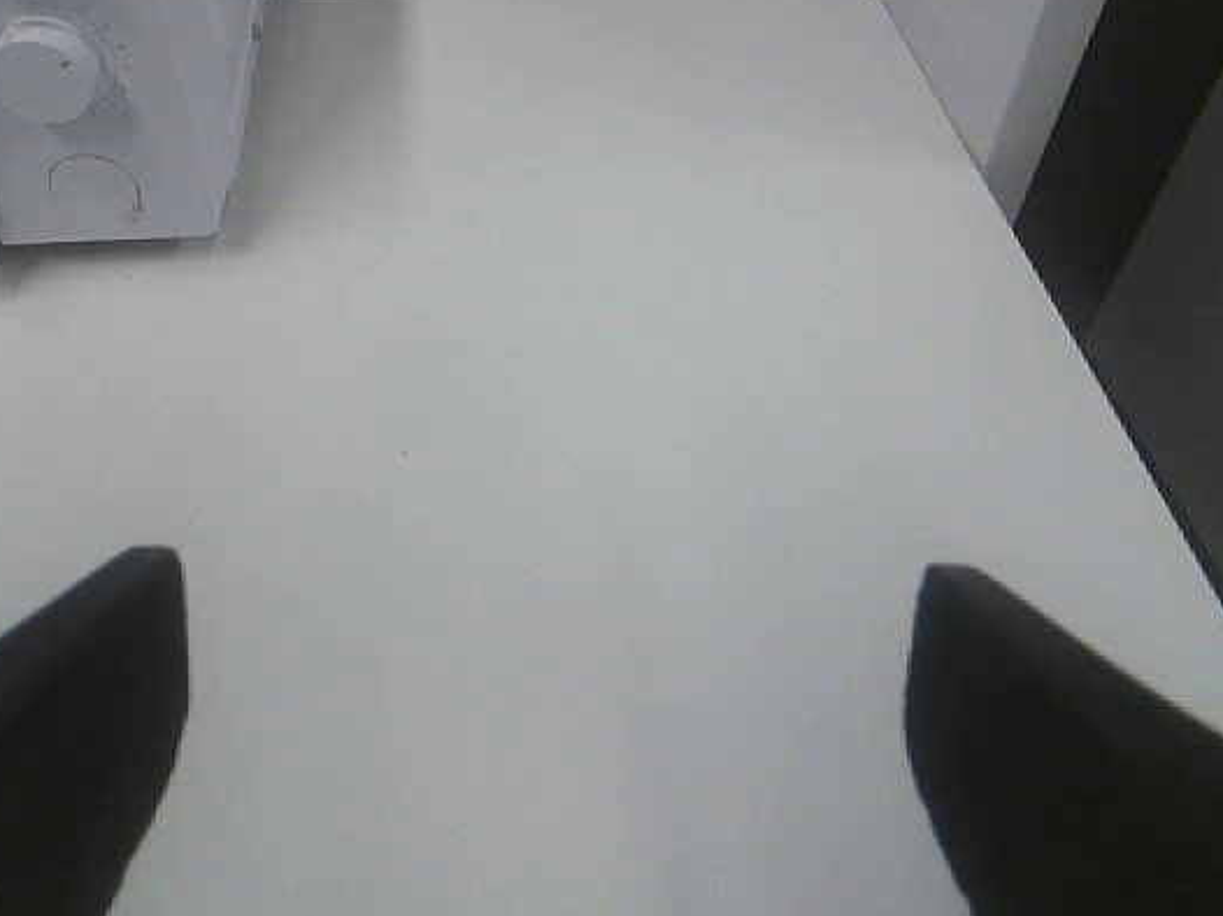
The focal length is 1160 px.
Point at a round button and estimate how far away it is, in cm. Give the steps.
Location: (45, 73)
Endpoints: (17, 115), (75, 28)
Size in the image = √((75 − 17)² + (115 − 28)²) = 105 px
Actual size ≈ 4.1 cm
Distance from the camera = focal length × actual size / size in the image = 1160 × 4.1 / 105 = 45.3 cm
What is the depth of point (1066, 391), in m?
0.48
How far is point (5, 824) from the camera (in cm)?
7.9
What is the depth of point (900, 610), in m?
0.40
